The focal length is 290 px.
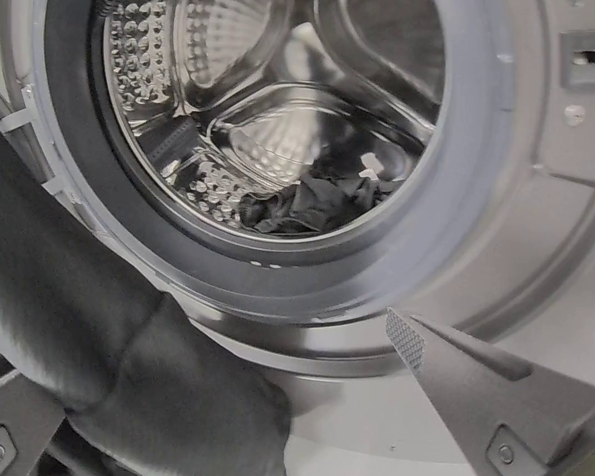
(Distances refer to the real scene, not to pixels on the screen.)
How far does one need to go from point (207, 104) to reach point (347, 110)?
241 mm

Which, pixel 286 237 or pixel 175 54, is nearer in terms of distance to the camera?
pixel 286 237

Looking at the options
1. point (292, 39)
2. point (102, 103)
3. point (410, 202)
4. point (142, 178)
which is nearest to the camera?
point (410, 202)

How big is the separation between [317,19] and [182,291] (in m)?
0.360

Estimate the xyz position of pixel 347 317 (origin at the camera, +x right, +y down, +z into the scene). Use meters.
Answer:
(0.033, 0.052, 0.193)

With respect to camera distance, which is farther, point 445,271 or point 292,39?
point 292,39

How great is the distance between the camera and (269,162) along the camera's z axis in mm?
503

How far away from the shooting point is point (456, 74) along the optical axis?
0.296 feet

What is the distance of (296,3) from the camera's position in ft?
0.972

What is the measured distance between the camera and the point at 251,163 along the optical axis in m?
0.507

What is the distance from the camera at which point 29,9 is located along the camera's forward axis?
11.9cm

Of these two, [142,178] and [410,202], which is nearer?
[410,202]

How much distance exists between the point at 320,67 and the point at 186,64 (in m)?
0.239

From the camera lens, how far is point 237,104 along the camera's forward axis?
1.401 ft

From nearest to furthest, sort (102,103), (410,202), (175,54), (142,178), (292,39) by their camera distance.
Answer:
(410,202) → (102,103) → (142,178) → (292,39) → (175,54)

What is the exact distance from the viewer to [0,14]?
0.120 m

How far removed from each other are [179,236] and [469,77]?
267 millimetres

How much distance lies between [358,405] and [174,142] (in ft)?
1.370

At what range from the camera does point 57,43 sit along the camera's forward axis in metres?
0.142

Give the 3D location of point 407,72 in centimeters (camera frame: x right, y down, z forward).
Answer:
(15.5, -20.9, 33.5)

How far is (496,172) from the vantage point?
0.339 feet

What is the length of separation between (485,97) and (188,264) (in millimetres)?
244

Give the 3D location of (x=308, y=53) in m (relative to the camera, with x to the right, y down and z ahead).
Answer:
(0.022, -0.246, 0.342)
